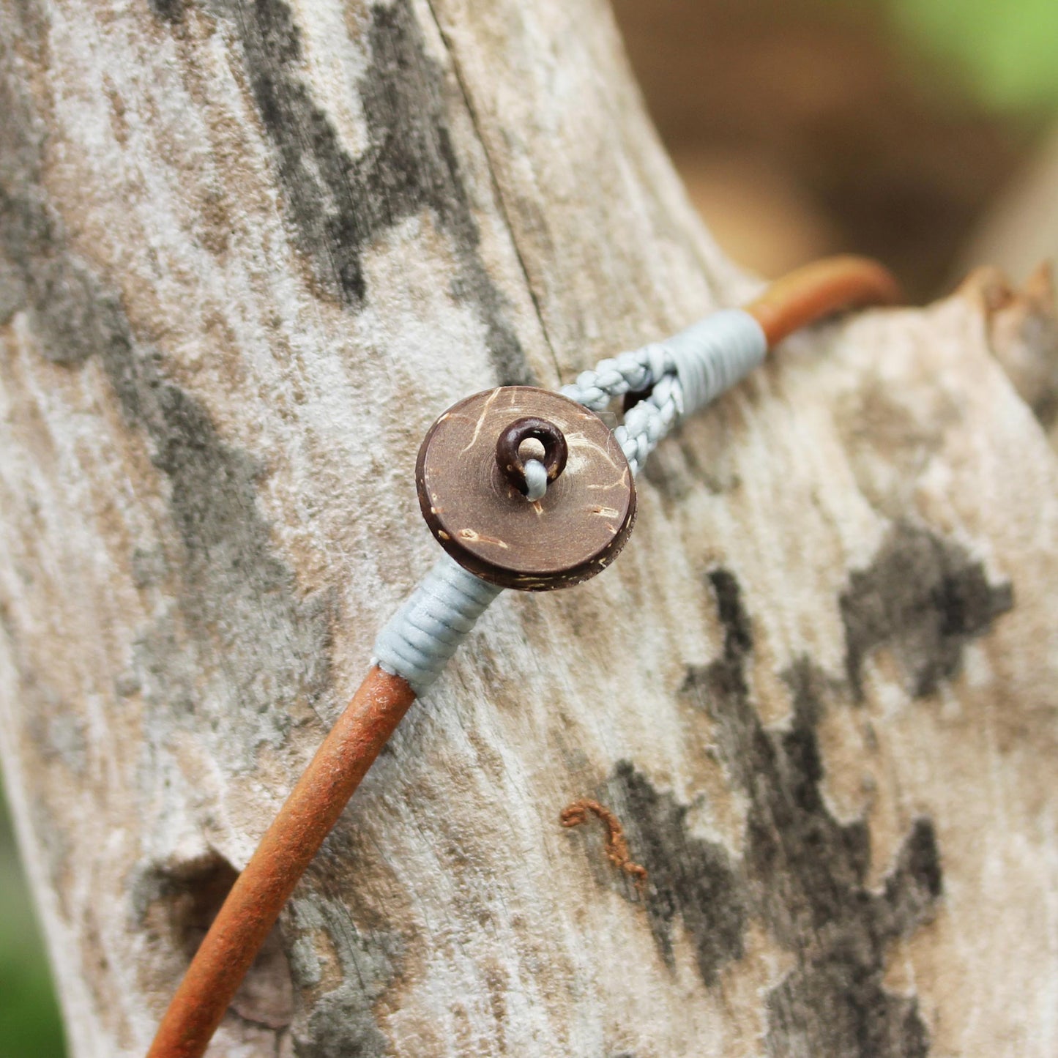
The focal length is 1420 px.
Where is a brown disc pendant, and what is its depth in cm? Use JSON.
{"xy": [498, 487], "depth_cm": 12.3}
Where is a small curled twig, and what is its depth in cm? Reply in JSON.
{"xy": [611, 836], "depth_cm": 14.0}
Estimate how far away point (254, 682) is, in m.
0.139
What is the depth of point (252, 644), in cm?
14.0
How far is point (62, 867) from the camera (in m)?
0.157
